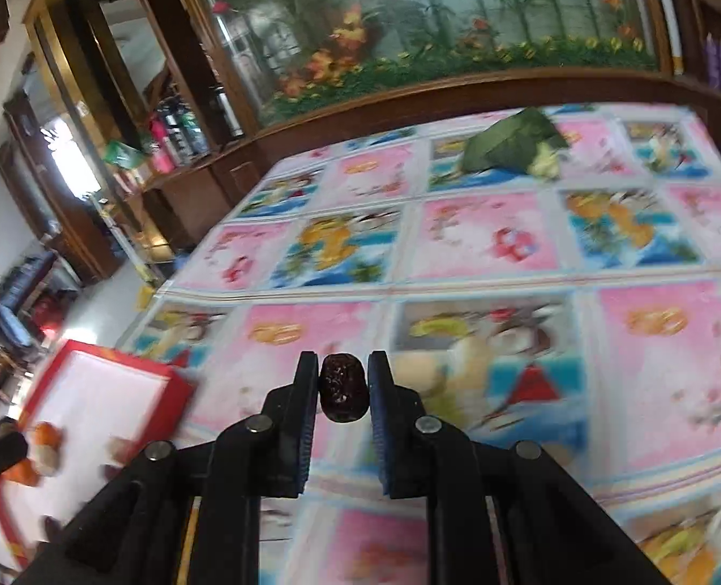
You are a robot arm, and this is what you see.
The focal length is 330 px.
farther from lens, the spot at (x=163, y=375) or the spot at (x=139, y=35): the spot at (x=139, y=35)
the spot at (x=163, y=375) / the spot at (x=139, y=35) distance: 208 inches
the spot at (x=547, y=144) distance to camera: 11 inches
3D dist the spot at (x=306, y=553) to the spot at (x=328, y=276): 9 inches
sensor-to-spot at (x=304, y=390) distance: 4 inches
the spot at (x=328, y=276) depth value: 12 inches
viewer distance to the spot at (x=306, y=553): 5 inches
